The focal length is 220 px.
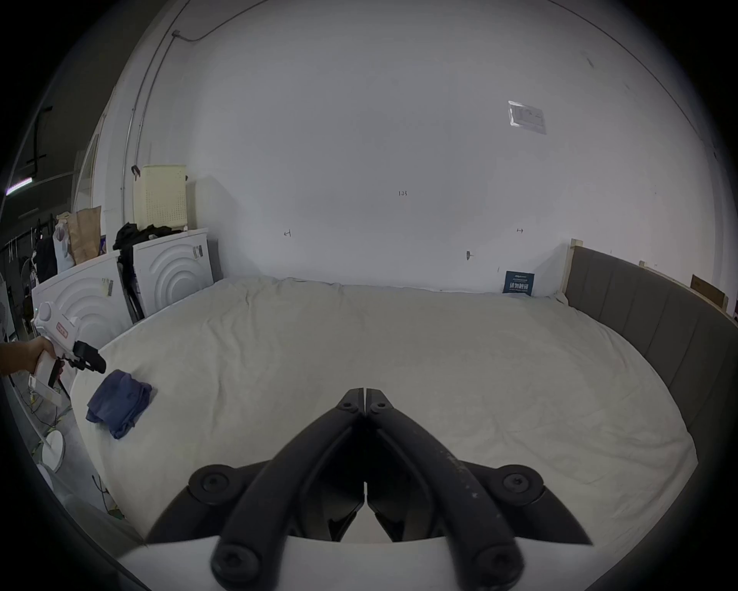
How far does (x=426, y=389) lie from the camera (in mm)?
420

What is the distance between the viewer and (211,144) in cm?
105.0

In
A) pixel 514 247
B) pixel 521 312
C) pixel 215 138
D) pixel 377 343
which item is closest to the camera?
pixel 377 343

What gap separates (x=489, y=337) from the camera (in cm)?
59.7

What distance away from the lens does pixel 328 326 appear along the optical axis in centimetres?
67.1

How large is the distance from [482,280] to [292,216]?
3.561 feet

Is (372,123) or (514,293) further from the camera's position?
(514,293)

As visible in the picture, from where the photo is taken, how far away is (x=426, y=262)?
3.489 ft

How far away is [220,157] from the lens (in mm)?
1075

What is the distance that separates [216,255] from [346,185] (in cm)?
109.5

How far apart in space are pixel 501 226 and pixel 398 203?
53.0cm

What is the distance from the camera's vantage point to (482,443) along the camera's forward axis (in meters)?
0.285

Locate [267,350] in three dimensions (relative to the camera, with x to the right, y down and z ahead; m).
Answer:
(-0.273, 0.145, 0.535)

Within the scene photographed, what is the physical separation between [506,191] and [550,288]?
58.8cm

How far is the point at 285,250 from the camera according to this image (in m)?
1.201

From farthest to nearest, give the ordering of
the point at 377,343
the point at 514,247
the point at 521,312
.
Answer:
the point at 514,247, the point at 521,312, the point at 377,343

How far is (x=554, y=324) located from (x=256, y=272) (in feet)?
5.257

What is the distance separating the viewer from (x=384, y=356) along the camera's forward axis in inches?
20.96

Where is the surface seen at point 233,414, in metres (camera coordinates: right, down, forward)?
(-0.262, 0.229, 0.329)

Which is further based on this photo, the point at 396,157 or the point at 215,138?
the point at 215,138

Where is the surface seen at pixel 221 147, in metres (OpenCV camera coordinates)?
(-1.027, -1.028, 1.050)

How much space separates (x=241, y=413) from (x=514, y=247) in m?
1.248

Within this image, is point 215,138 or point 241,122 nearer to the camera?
point 241,122
